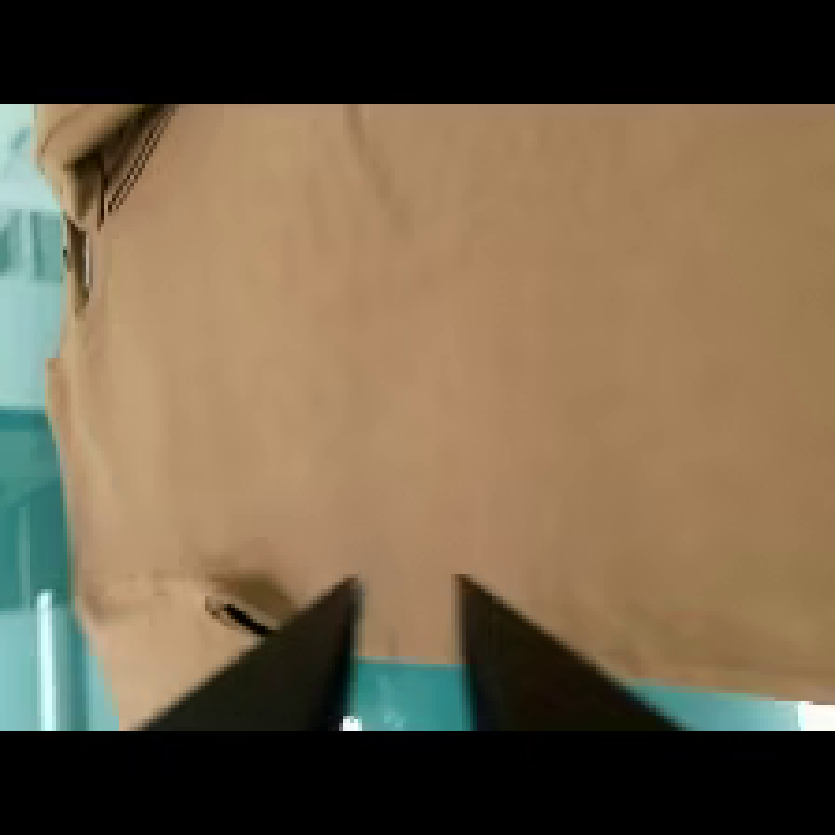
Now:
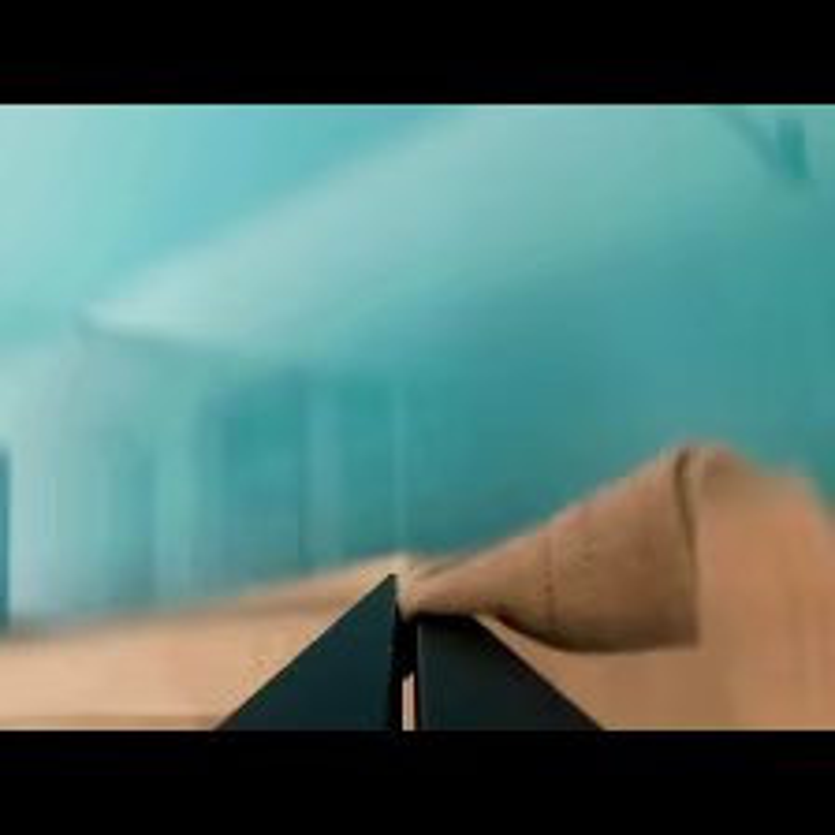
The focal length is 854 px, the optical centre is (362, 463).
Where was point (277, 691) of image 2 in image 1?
on the gripper
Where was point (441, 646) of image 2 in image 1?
on the gripper
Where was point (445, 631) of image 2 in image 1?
on the gripper
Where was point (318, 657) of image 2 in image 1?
on the gripper
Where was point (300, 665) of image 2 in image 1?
on the gripper
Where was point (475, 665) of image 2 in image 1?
on the gripper
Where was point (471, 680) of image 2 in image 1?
on the gripper
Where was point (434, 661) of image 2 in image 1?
on the gripper
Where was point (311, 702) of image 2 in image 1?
on the gripper
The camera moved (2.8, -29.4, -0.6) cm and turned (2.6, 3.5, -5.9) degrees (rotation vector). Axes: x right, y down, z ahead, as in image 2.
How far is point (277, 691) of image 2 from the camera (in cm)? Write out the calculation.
Same point in image 1: it moves with the camera, so can't triangulate
Estimated depth ≈ 11.7 cm
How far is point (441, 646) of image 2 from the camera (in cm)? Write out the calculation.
Same point in image 1: it moves with the camera, so can't triangulate
Estimated depth ≈ 13.1 cm
